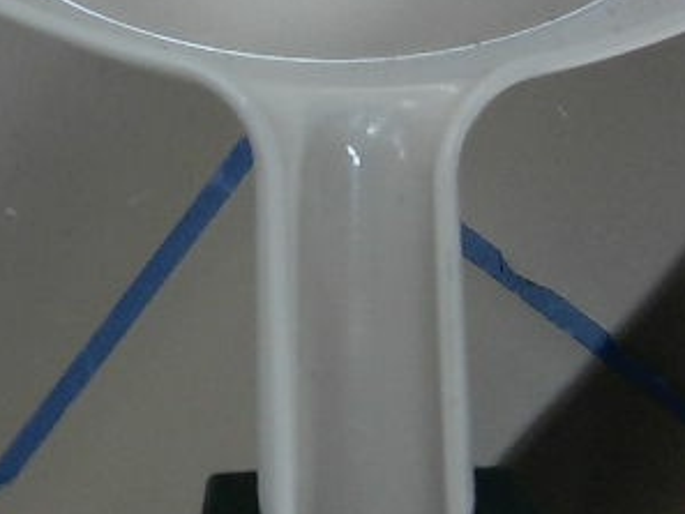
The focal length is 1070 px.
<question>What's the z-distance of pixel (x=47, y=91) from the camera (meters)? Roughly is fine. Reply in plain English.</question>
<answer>From where the picture was taken, pixel (x=47, y=91) is about 0.39 m away.</answer>
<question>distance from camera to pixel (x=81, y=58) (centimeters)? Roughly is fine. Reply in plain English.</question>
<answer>From where the picture was taken, pixel (x=81, y=58) is about 39 cm away.</answer>
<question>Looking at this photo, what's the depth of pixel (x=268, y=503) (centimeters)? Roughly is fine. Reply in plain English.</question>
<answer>In this image, the depth of pixel (x=268, y=503) is roughly 15 cm.</answer>
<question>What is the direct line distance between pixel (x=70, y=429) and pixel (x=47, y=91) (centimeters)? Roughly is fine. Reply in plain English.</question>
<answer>Pixel (x=70, y=429) and pixel (x=47, y=91) sit about 13 cm from each other.</answer>
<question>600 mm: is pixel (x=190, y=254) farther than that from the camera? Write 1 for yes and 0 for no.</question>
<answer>0</answer>
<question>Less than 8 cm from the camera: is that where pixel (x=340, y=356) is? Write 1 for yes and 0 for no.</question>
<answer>0</answer>
